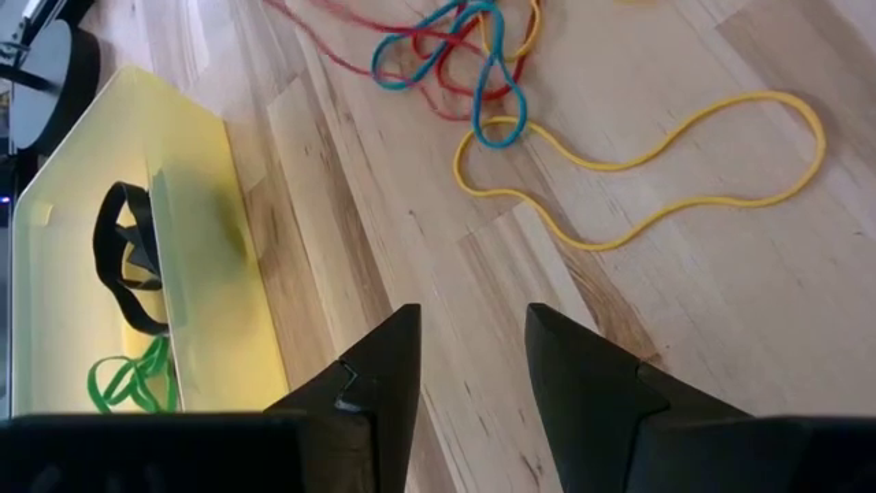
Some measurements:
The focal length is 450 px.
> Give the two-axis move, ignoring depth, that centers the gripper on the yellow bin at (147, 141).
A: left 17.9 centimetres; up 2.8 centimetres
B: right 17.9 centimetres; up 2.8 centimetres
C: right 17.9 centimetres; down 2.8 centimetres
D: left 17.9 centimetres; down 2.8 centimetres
A
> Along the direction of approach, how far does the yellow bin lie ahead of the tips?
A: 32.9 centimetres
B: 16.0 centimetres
B
